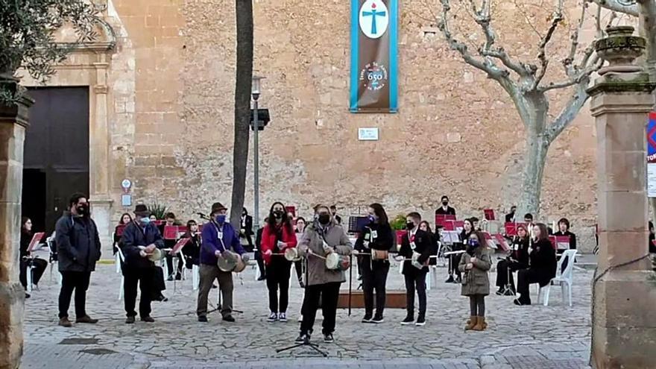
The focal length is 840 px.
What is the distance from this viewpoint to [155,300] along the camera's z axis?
13.7 metres

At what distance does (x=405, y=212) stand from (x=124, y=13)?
10.8 meters

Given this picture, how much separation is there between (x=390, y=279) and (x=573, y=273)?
4.46 meters

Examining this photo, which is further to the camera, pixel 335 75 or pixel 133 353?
pixel 335 75

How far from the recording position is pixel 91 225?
38.6 ft

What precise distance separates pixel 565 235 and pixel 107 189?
50.0ft

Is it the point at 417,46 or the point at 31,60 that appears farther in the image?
the point at 417,46

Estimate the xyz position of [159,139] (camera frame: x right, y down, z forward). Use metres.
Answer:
(-5.29, -1.42, 26.31)

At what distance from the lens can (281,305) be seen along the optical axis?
471 inches

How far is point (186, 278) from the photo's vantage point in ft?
59.3

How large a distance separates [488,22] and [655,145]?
1099cm

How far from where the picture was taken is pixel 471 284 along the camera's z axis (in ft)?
36.4

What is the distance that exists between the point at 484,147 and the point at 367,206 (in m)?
4.03

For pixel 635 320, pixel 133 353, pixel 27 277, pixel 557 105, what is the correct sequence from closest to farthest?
pixel 635 320 < pixel 133 353 < pixel 27 277 < pixel 557 105

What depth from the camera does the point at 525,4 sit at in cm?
2595

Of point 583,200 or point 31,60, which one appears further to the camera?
point 583,200

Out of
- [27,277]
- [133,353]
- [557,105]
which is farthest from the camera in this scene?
[557,105]

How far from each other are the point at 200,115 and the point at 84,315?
15.1m

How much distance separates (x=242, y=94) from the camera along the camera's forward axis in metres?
15.0

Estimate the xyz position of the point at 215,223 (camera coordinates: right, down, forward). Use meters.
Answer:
(-1.60, 0.55, 12.00)

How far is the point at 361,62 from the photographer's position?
25719 millimetres

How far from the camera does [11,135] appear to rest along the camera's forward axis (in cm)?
793

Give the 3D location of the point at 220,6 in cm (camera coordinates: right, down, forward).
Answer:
(-337, -558, 2633)
